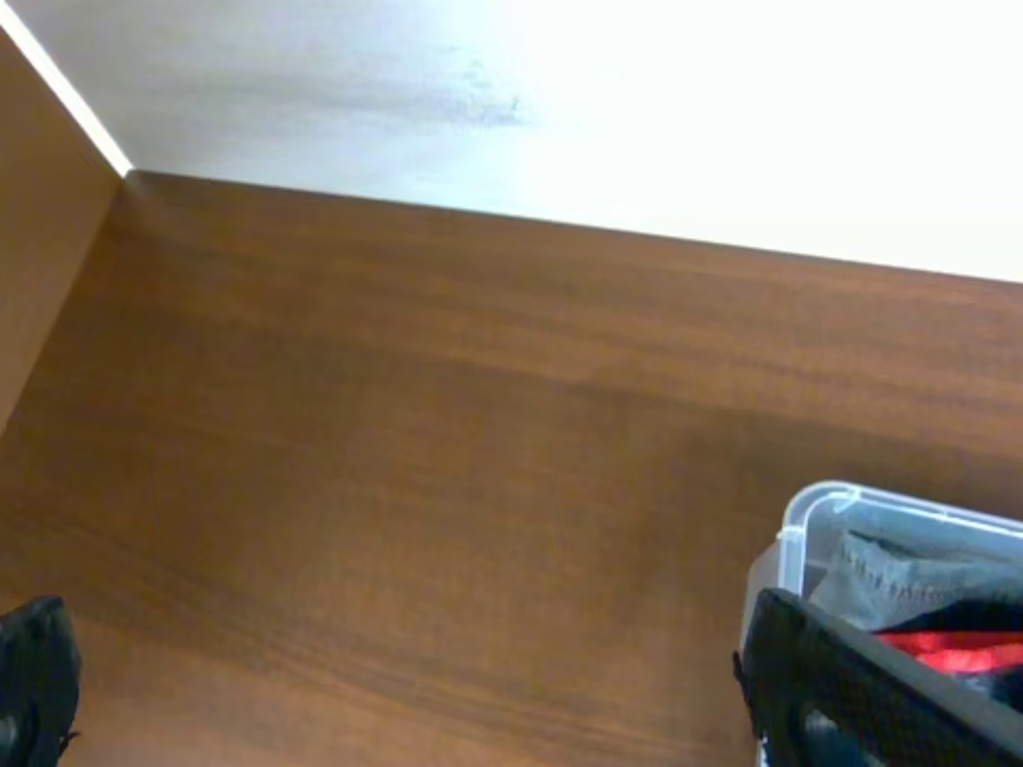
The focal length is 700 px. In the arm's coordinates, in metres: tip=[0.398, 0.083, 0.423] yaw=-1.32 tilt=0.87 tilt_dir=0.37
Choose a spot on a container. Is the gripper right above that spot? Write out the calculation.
Container: at (834, 508)
Going straight down, the gripper lands at: (501, 675)
Offset right in the picture ~ 0.191 m
Offset up in the picture ~ 0.085 m
Picture right, in the arm's axes = (cos(yaw), sin(yaw)) = (cos(-1.32), sin(-1.32)) = (0.248, -0.969)
Picture up, in the arm's axes = (-sin(yaw), cos(yaw)) = (0.969, 0.248)
Move = offset right * picture right + offset up * picture up = 0.191 * (0.248, -0.969) + 0.085 * (0.969, 0.248) = (0.130, -0.164) m
Goal = tip + move = (0.398, 0.083) + (0.130, -0.164) = (0.528, -0.081) m
Length of the move = sqrt(0.130**2 + (-0.164)**2) = 0.209 m
Lined up (within 0.02 m)? 0.209 >= 0.02, so no
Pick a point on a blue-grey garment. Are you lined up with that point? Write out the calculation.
Blue-grey garment: at (881, 586)
Going straight down, the gripper lands at: (501, 675)
Offset right in the picture ~ 0.217 m
Offset up in the picture ~ 0.046 m
Picture right, in the arm's axes = (cos(yaw), sin(yaw)) = (cos(-1.32), sin(-1.32)) = (0.248, -0.969)
Picture up, in the arm's axes = (-sin(yaw), cos(yaw)) = (0.969, 0.248)
Move = offset right * picture right + offset up * picture up = 0.217 * (0.248, -0.969) + 0.046 * (0.969, 0.248) = (0.098, -0.199) m
Goal = tip + move = (0.398, 0.083) + (0.098, -0.199) = (0.496, -0.116) m
Length of the move = sqrt(0.098**2 + (-0.199)**2) = 0.222 m
Lined up (within 0.02 m)? 0.222 >= 0.02, so no
